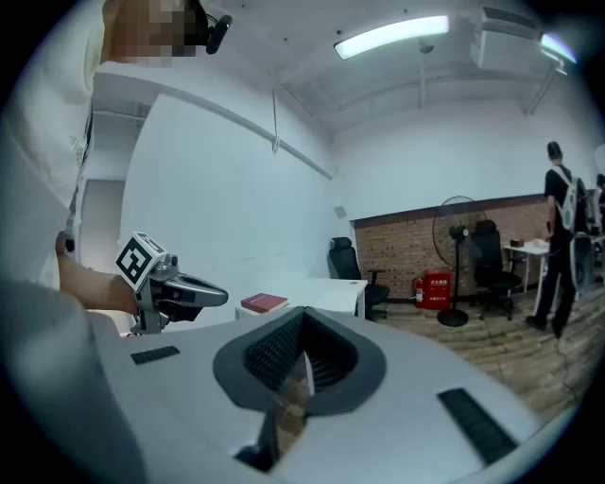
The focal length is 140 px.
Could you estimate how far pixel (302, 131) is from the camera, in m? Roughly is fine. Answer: Somewhere near 1.53 meters.
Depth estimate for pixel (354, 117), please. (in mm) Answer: I'd estimate 1846 millimeters.
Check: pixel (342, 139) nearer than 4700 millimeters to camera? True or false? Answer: true
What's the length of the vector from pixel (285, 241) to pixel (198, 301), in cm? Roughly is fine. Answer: Around 101 centimeters.
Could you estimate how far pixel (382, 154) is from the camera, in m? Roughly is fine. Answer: Somewhere near 1.83 meters.
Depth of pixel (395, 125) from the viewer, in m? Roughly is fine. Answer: Pixel (395, 125) sits about 1.64 meters away.
